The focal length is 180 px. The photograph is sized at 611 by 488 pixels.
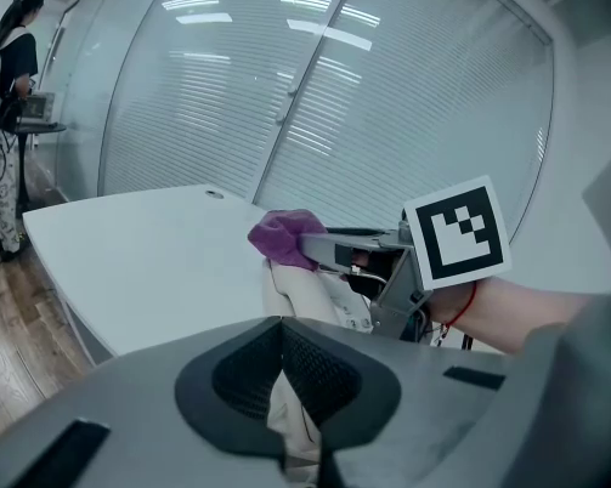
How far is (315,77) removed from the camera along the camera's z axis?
496mm

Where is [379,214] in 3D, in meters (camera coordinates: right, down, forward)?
(0.271, -0.105, 0.650)

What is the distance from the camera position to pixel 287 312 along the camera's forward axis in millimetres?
187

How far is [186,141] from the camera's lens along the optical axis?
1.973ft

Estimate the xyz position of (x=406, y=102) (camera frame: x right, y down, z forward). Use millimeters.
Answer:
(365, -475, 498)

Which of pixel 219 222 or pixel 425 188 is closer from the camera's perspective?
pixel 219 222

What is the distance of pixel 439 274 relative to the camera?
0.385ft

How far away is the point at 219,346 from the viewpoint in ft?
0.24

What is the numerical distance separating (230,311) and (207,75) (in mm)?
861

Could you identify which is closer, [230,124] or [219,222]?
[219,222]

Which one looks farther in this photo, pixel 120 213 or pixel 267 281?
pixel 120 213

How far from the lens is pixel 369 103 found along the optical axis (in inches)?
20.32

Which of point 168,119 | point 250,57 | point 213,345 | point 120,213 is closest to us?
point 213,345

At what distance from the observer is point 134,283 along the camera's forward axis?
0.17 m

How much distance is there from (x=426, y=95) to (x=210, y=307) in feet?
2.82

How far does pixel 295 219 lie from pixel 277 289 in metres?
0.08

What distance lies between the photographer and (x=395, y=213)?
0.64m

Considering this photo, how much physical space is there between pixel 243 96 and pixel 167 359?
30.46 inches

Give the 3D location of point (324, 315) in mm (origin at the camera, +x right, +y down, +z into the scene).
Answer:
(20, 69, 175)

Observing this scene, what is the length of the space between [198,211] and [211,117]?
1.472 ft

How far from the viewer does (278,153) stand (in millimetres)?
610

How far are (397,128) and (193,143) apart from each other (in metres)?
0.79

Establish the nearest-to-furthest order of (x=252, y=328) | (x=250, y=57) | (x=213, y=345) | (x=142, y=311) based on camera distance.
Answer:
(x=213, y=345)
(x=252, y=328)
(x=142, y=311)
(x=250, y=57)
